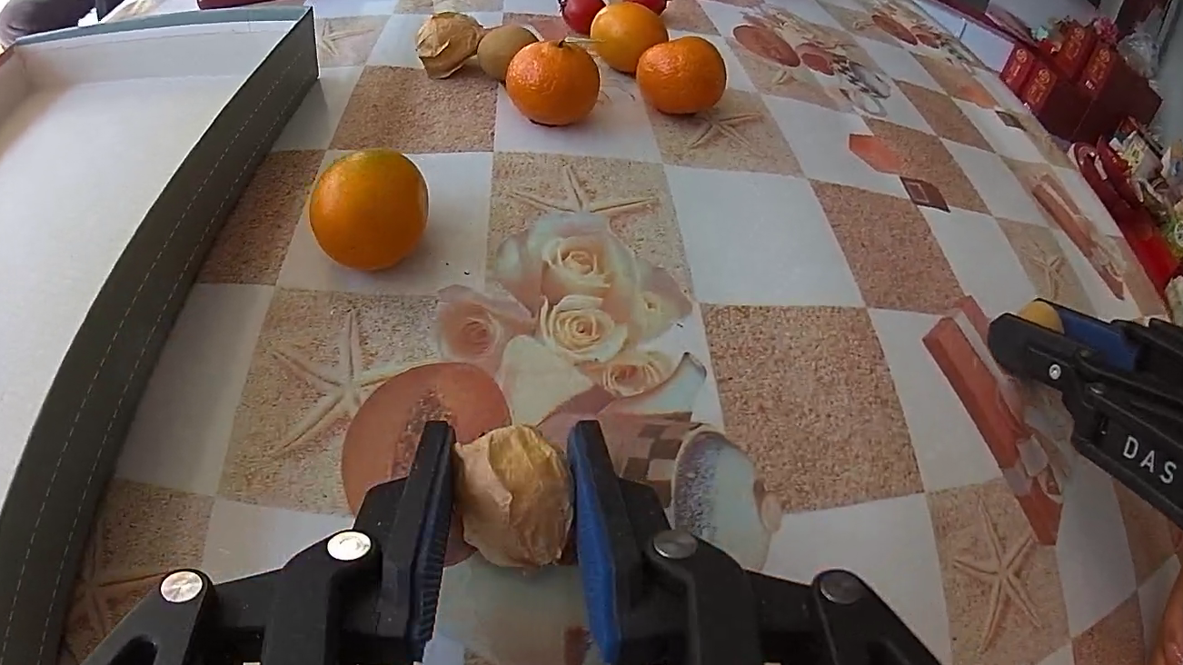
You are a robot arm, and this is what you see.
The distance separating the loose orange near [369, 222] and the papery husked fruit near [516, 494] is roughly three inches.
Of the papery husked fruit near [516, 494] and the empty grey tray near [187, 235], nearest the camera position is the papery husked fruit.
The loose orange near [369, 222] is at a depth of six inches.
